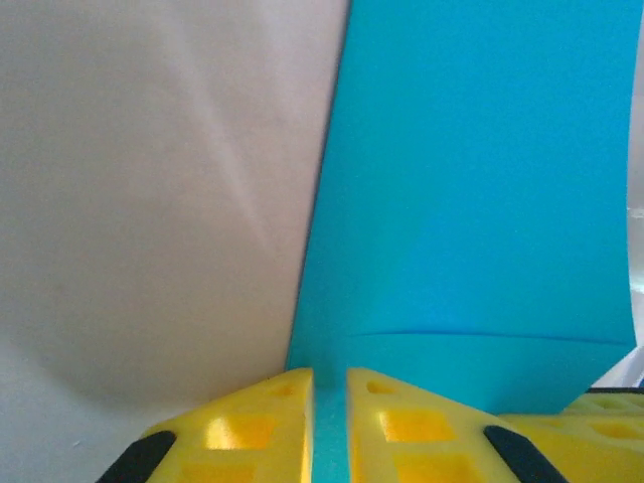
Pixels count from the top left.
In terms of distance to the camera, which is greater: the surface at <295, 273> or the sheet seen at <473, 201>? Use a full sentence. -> Of the surface at <295, 273> and the sheet seen at <473, 201>, the more remote from the camera is the sheet seen at <473, 201>.
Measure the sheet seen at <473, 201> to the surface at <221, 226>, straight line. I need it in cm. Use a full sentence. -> The distance separating the sheet seen at <473, 201> and the surface at <221, 226> is roughly 7.0 centimetres.
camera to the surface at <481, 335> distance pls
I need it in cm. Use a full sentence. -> The distance from the camera to the surface at <481, 335> is 12.5 centimetres.
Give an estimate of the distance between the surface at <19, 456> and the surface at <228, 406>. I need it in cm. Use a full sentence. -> The estimated distance from the surface at <228, 406> to the surface at <19, 456> is 3.4 centimetres.
